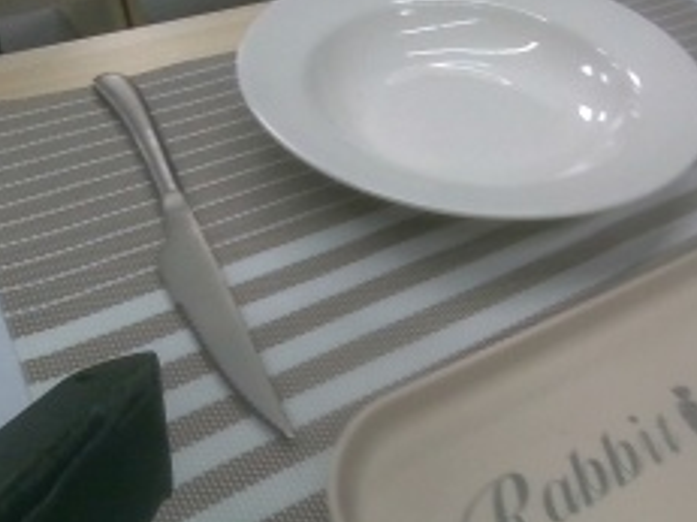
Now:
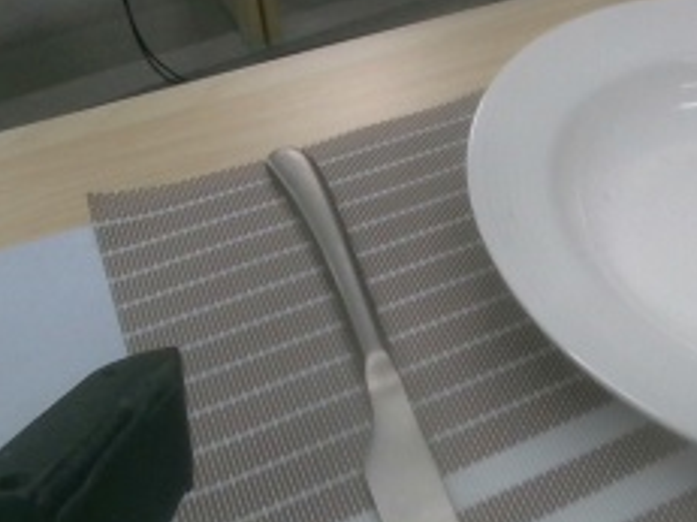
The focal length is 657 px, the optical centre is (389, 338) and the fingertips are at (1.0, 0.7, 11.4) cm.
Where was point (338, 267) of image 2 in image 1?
[146, 144]
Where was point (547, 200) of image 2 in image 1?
[304, 96]
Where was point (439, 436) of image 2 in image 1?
[219, 244]
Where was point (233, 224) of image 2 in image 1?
[64, 126]
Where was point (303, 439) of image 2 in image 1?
[113, 250]
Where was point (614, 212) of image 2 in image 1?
[359, 102]
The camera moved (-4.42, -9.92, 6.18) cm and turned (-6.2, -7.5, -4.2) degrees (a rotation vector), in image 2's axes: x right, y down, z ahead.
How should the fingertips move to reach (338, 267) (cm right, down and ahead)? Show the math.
Same point in image 1: (146, 144)
Lens distortion: small
Corrected for the turn = (146, 144) rotated by (6.2, 7.5, 4.2) degrees = (249, 58)
Disparity in y = 58 - 267 = -209 px
Pixels from centre = 58 - 338 = -280 px
Depth = (focal length * move down - pixels from centre * move ahead) / disparity = (657 * (-9.92) - (-280) * 6.18) / (-209) = (-6517.44 - (-1730.4)) / (-209) = -4787.04 / (-209) = 22.9 cm
Right of the camera = (x - centre x) * depth / focal length = (338 - 389) * 22.9 / 657 = -1.8 cm
Down from the camera = (y - centre y) * depth / focal length = (267 - 338) * 22.9 / 657 = -2.5 cm
Offset = (right, down, depth) - fingertips = (-1.8, -2.5, 22.9) - (1.0, 0.7, 11.4) = (-2.8, -3.2, 11.5) cm
Between the fingers? no
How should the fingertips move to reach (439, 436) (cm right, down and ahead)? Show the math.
Same point in image 1: (219, 244)
Lens distortion: small
Corrected for the turn = (219, 244) rotated by (6.2, 7.5, 4.2) degrees = (315, 164)
Disparity in y = 164 - 436 = -272 px
Pixels from centre = 164 - 338 = -174 px
Depth = (focal length * move down - pixels from centre * move ahead) / disparity = (657 * (-9.92) - (-174) * 6.18) / (-272) = (-6517.44 - (-1075.32)) / (-272) = -5442.12 / (-272) = 20.0 cm
Right of the camera = (x - centre x) * depth / focal length = (439 - 389) * 20.0 / 657 = 1.5 cm
Down from the camera = (y - centre y) * depth / focal length = (436 - 338) * 20.0 / 657 = 3.0 cm
Offset = (right, down, depth) - fingertips = (1.5, 3.0, 20.0) - (1.0, 0.7, 11.4) = (0.5, 2.3, 8.6) cm
Between the fingers? no
